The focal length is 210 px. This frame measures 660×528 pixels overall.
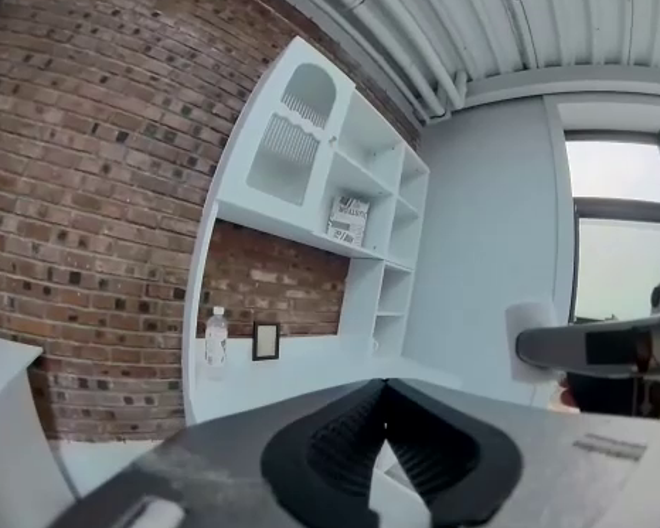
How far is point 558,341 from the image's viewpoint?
0.262 feet

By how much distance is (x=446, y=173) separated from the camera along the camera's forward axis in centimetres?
132.6

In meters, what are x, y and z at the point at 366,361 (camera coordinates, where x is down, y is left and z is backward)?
(0.453, -0.154, -0.922)

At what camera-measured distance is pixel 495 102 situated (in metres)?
1.088

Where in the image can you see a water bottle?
(214, 340)

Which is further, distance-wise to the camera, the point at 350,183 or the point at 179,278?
the point at 350,183

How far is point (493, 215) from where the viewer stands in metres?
1.037

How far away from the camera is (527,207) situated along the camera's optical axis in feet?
2.913

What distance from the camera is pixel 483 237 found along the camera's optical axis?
3.495ft

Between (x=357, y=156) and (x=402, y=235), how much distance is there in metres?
0.511

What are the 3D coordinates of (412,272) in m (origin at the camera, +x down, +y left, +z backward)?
(0.047, -0.452, -1.108)

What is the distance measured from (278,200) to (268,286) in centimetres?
44.9

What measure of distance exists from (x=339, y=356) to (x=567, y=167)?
1.703 m

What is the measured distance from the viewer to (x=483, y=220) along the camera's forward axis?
108.1 cm

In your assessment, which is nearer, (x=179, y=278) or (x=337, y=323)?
(x=179, y=278)

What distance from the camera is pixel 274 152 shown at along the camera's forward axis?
582 mm

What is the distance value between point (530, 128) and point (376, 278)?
1486mm

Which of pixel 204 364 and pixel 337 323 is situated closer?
pixel 204 364
